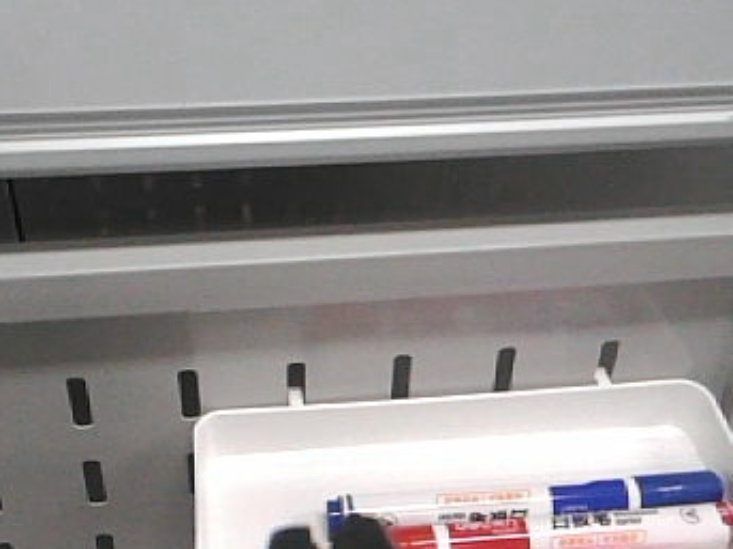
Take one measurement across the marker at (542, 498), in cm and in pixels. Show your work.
True size ≈ 14.4 cm
Opposite edges: (327, 514), (724, 485)
Size in pixels = √((724 − 327)² + (514 − 485)²) = 398 px
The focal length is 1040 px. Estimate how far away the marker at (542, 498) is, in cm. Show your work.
Distance = focal length × true size ÷ size in pixels = 1040 × 14.4 ÷ 398 = 37.6 cm
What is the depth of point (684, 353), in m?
0.402
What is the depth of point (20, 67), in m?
0.297
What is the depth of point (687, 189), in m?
0.358
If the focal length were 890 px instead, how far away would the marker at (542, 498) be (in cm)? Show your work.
Distance = focal length × true size ÷ size in pixels = 890 × 14.4 ÷ 398 = 32.2 cm
